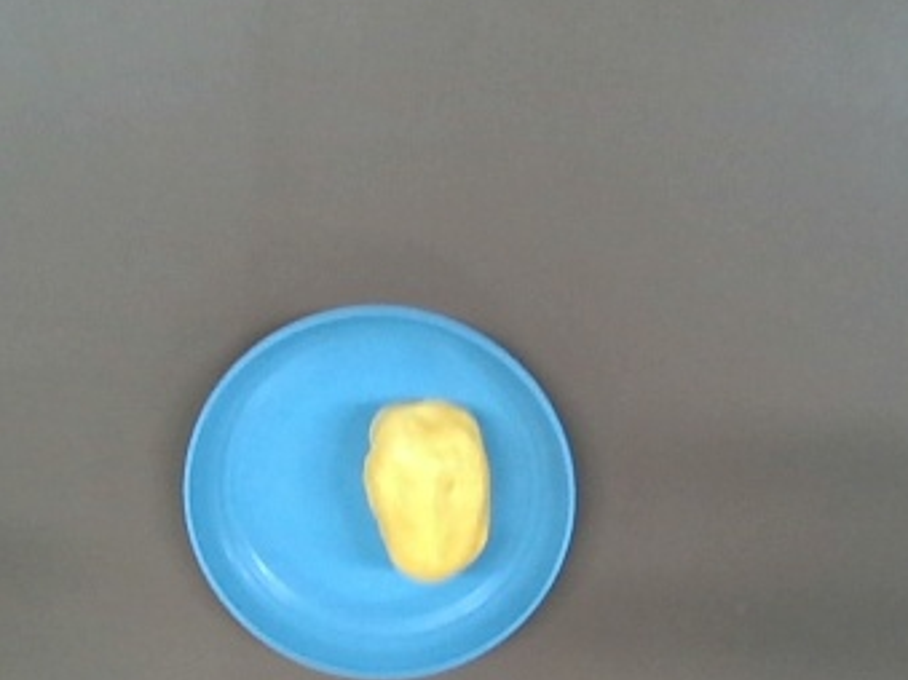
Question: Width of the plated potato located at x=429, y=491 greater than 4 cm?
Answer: Yep

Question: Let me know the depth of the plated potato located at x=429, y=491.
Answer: 49.1 cm from the camera.

